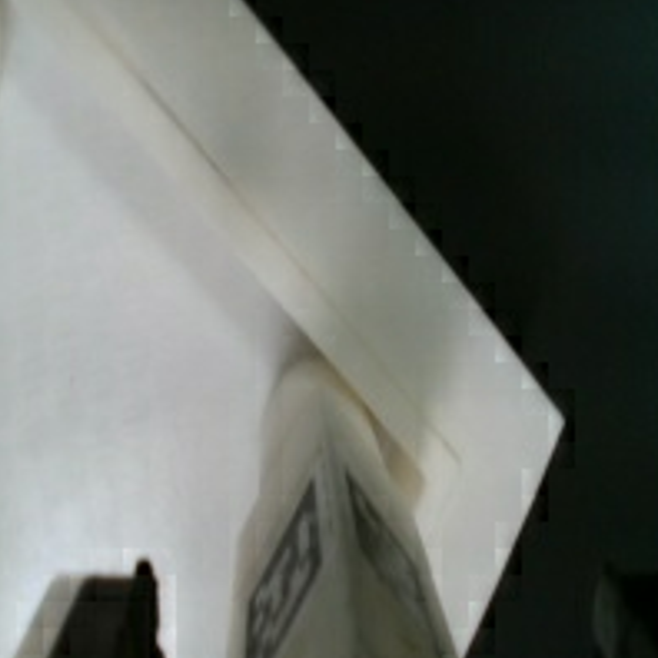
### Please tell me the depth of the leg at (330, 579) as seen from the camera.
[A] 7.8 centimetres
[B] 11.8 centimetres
[A]

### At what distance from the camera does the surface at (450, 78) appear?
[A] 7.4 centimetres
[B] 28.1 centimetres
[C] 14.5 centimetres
[C]

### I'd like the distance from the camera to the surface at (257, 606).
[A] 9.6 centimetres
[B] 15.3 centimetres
[A]

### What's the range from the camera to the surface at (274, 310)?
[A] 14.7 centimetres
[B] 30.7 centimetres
[A]

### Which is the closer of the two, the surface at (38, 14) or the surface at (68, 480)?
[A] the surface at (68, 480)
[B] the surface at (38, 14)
[B]

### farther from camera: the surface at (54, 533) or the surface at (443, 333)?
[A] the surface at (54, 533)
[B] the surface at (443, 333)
[A]

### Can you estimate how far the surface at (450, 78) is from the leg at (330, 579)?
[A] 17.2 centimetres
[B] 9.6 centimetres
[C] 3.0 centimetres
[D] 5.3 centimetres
[B]

